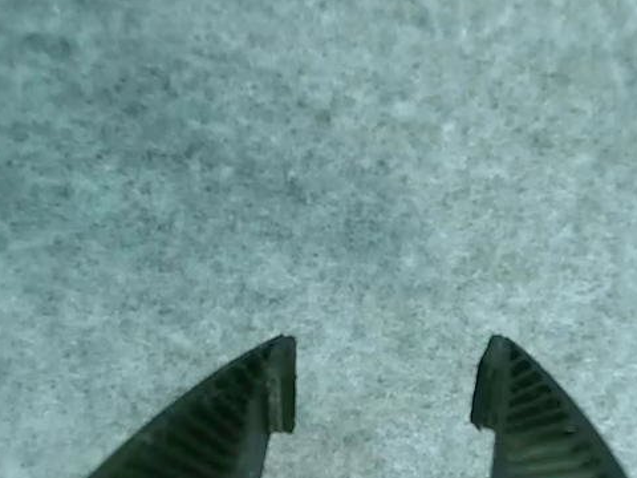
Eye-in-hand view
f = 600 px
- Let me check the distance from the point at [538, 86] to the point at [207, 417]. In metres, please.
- about 0.097 metres
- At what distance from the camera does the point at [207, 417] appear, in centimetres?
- about 10.1 centimetres
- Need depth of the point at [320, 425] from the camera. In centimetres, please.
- about 14.9 centimetres
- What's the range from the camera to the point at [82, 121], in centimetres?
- about 13.4 centimetres
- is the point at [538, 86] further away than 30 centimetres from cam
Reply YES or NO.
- NO
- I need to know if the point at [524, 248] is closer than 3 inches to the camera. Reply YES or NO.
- NO
